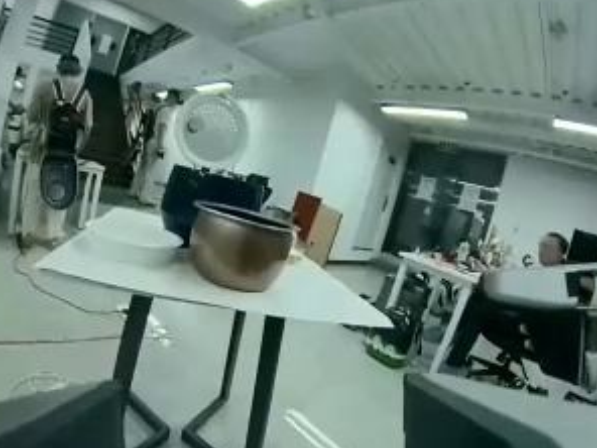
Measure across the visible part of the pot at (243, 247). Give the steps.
Real size ≈ 18.8 cm
Edge pixels: (191, 239), (286, 258)
Size in pixels = √((286 − 191)² + (258 − 239)²) = 97 px
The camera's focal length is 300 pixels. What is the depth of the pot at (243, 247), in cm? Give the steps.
Distance from the camera = focal length × real size / size in pixels = 300 × 18.8 / 97 = 58.1 cm
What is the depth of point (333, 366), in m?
1.769
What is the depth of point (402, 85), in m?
3.793
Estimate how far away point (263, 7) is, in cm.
287.4
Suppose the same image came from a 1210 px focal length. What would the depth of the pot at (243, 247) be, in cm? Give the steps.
Distance from the camera = focal length × real size / size in pixels = 1210 × 18.8 / 97 = 234.5 cm
